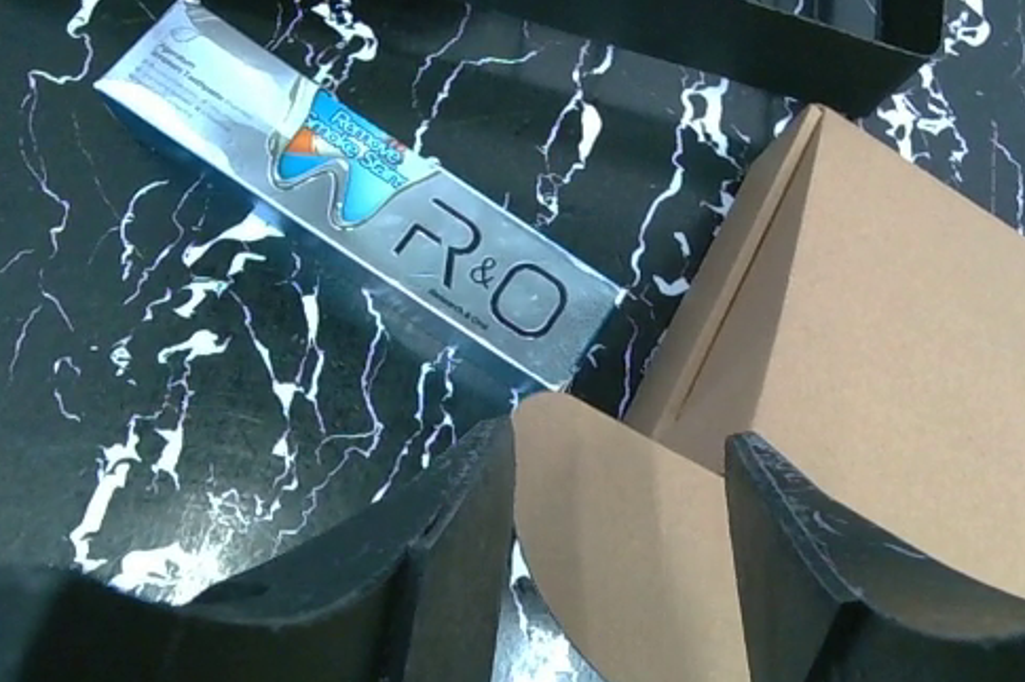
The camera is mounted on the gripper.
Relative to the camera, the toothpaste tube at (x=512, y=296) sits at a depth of 293 millimetres.
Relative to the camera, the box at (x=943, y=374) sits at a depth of 255 millimetres.
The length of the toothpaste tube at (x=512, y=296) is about 184 millimetres.
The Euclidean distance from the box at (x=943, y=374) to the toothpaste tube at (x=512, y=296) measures 147 millimetres.
